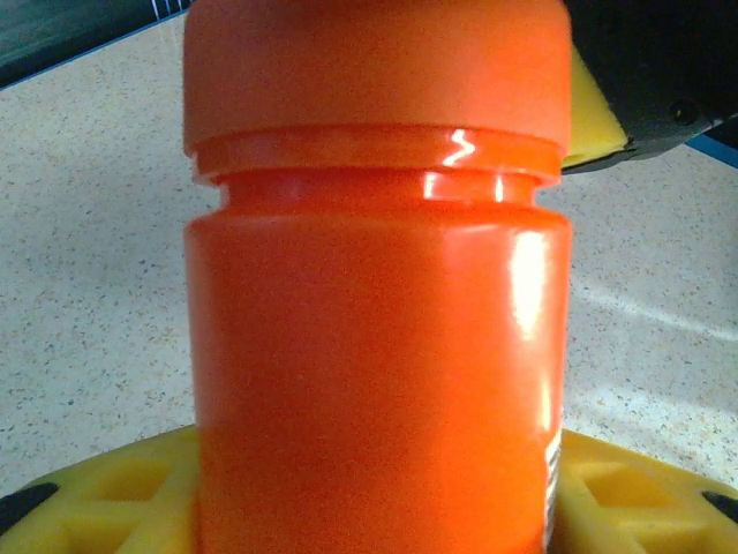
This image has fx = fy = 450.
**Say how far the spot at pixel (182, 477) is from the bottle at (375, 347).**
38 mm

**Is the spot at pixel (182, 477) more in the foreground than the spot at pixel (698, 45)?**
yep

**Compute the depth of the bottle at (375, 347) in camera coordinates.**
49 mm

